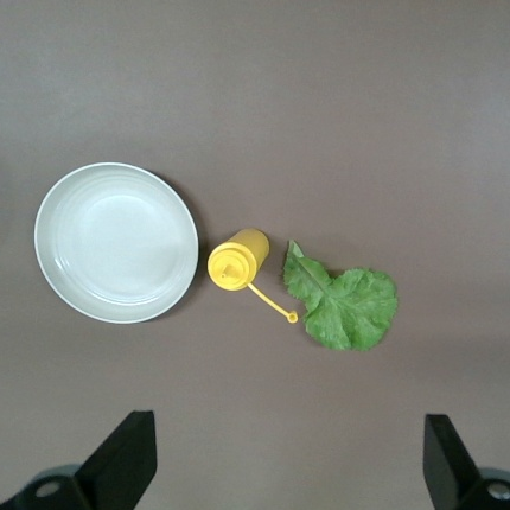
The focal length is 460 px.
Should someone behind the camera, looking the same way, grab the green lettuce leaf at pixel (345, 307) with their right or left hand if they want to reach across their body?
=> left
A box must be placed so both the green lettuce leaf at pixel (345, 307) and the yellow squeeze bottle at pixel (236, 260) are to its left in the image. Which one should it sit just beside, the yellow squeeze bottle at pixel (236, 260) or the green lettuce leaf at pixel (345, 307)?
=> the green lettuce leaf
